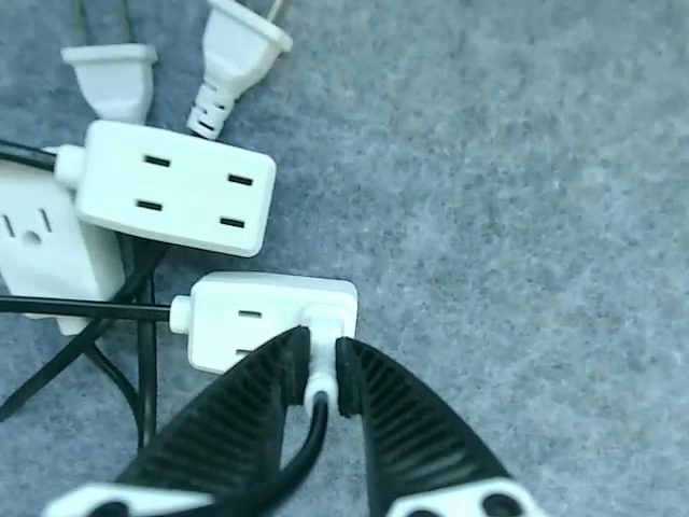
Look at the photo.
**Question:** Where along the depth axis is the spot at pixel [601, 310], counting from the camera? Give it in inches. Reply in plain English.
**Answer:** The spot at pixel [601, 310] appears at a camera distance of 6.0 in.

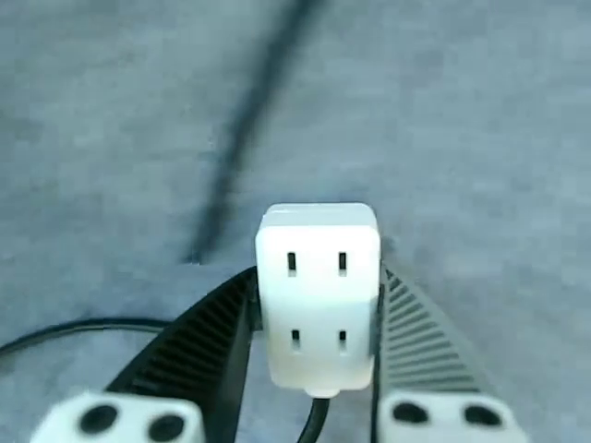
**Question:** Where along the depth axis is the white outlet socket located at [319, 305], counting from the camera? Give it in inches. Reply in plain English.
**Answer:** The white outlet socket located at [319, 305] appears at a camera distance of 4.5 in.

